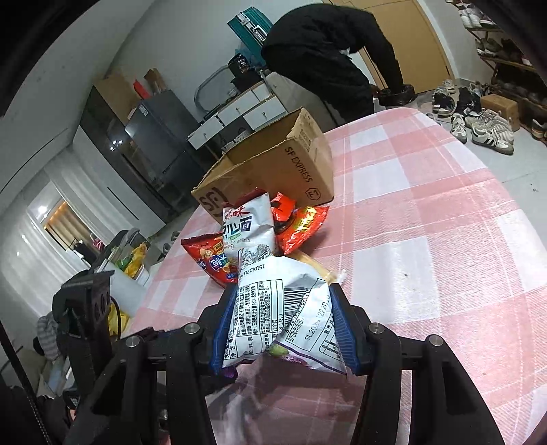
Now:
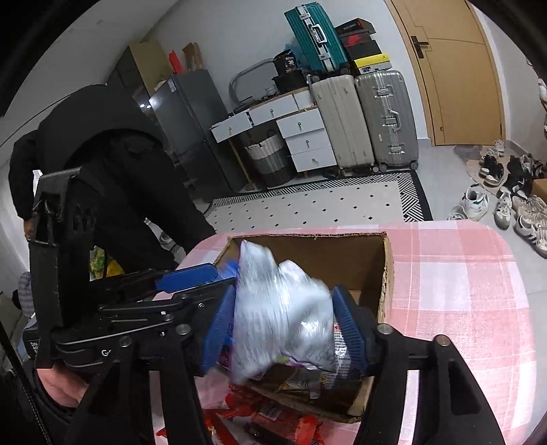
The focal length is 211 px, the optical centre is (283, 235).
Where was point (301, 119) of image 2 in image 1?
[264, 109]
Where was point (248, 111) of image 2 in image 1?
[217, 115]
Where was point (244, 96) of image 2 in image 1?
[209, 104]
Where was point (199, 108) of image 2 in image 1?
[172, 124]
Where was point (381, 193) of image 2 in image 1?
hidden
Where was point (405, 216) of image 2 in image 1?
hidden
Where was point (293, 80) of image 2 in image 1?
[249, 78]
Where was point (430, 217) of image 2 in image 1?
hidden
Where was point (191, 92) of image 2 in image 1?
[162, 112]
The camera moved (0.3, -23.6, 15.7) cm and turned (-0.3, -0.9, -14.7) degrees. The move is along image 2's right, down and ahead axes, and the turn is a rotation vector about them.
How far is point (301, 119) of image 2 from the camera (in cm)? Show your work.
In image 1: (264, 109)
Lens distortion: too large to triangulate
Depth: about 162.0 cm
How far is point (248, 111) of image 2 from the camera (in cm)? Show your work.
In image 1: (217, 115)
Lens distortion: too large to triangulate
Depth: about 171.1 cm
